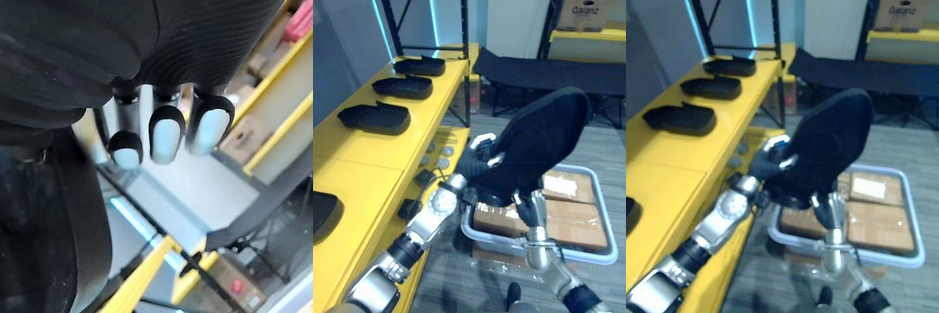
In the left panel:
Q1. How much distance separates the camera from the surface at (217, 139) in inches? A rough figure will do. Spell it out.
A1. Four inches

Q2. What distance is the surface at (85, 137) from the camera at in inches? A rough figure will do. Spell it out.
A2. Four inches

Q3. What's the distance from my viewpoint to the surface at (93, 235) in inches? A rough figure will do. Spell it out.
A3. Four inches

